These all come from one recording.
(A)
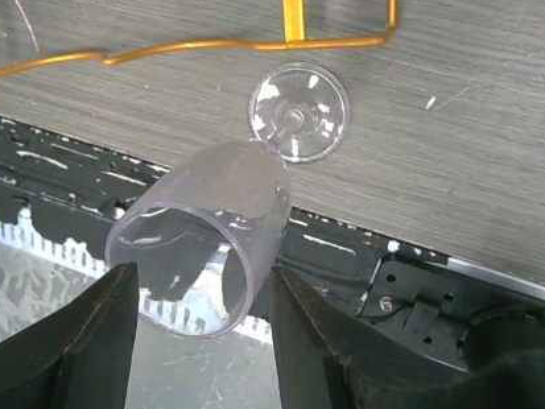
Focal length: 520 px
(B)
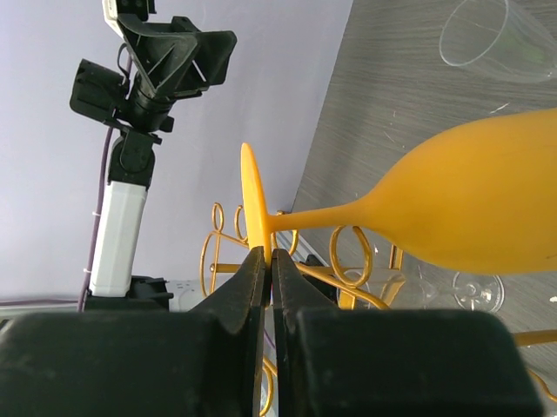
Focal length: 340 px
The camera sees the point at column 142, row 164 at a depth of nineteen inches.
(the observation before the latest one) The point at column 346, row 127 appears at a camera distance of fourteen inches.
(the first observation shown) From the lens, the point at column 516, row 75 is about thirteen inches away.
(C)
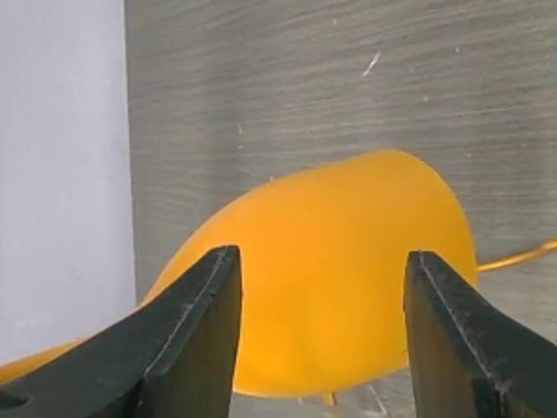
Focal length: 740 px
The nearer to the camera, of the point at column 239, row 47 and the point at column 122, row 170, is the point at column 239, row 47.
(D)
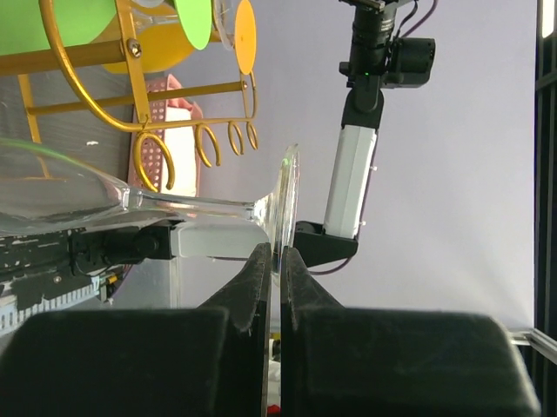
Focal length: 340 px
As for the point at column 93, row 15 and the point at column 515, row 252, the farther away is the point at column 515, row 252.
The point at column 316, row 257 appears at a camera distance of twenty-two inches.
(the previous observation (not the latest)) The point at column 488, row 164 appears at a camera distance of eighteen inches.
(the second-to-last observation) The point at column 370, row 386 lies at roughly twenty-three inches from the camera.
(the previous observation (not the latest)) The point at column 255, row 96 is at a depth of twenty-six inches.
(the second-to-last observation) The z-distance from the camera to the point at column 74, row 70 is thirty-six inches.
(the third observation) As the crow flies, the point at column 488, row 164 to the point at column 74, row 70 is twenty-four inches.
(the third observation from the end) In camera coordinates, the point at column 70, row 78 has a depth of twenty-six inches.
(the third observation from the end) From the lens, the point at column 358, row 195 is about twenty-seven inches away.
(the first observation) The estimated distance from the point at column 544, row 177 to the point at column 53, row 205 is fifteen inches.
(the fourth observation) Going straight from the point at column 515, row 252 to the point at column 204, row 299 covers thirty-two inches.
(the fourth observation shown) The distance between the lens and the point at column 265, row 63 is thirty-six inches.
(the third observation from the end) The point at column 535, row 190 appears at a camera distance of five inches.
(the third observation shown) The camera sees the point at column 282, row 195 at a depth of ten inches.
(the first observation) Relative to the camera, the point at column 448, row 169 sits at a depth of fourteen inches.
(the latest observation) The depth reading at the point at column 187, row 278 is thirty-eight inches.
